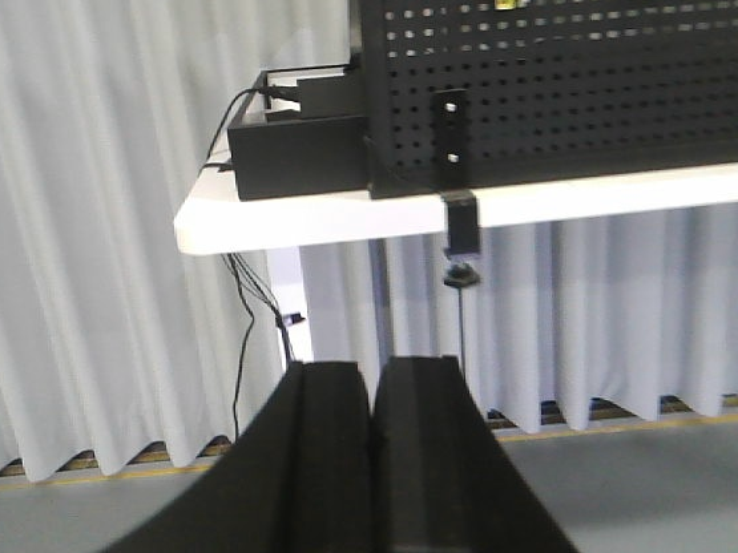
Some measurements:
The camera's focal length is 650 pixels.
[request] Let me know whether the surface at (559, 104) is farther from the camera than 1 m. Reply YES or NO.
[reply] NO.
[request] How far are the surface at (677, 535) and the surface at (559, 104) from each other?
[reply] 1.06 m.
[request] How far into the scene is the surface at (101, 504), counting from the camera?
[reply] 1.49 m.
[request] What's the z-distance of the surface at (209, 456) from the camera?
[reply] 1.57 m.
